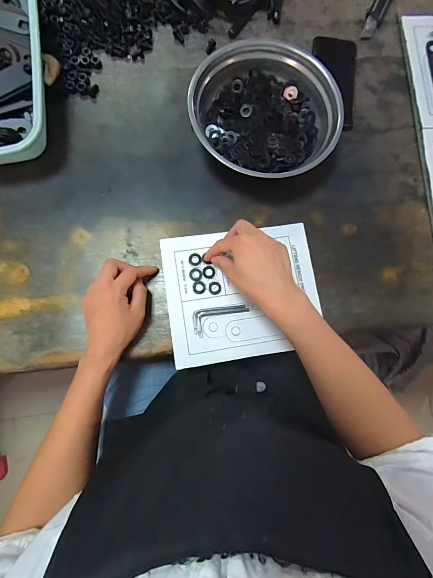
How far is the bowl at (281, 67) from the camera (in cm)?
44.6
